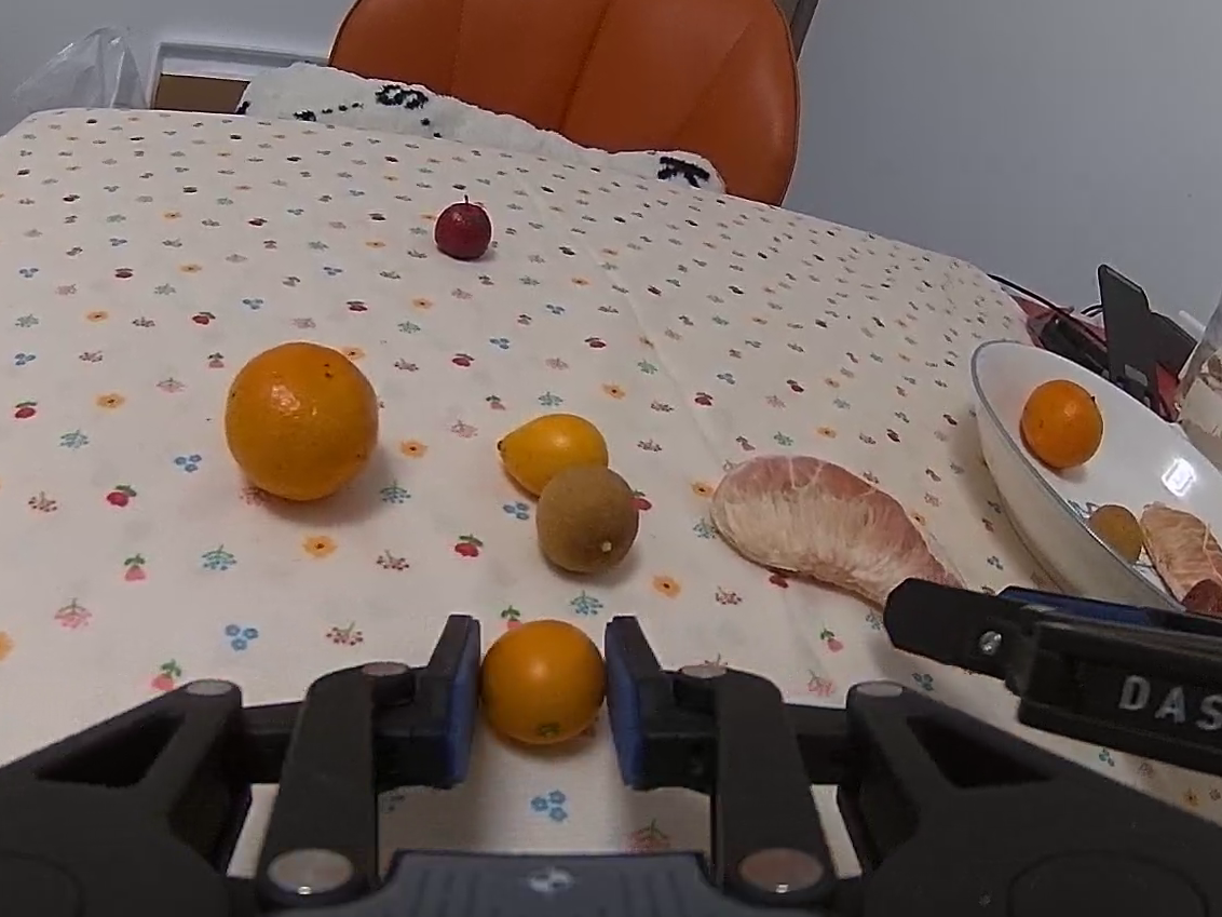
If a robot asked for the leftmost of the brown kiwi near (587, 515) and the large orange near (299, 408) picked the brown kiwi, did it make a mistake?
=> yes
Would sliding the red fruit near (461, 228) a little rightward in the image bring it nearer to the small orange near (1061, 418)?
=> yes
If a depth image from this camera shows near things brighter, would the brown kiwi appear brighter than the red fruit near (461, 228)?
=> yes
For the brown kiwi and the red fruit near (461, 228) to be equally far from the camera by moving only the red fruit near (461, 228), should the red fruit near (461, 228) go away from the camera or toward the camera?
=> toward the camera
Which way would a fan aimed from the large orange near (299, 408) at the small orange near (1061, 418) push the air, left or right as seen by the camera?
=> right
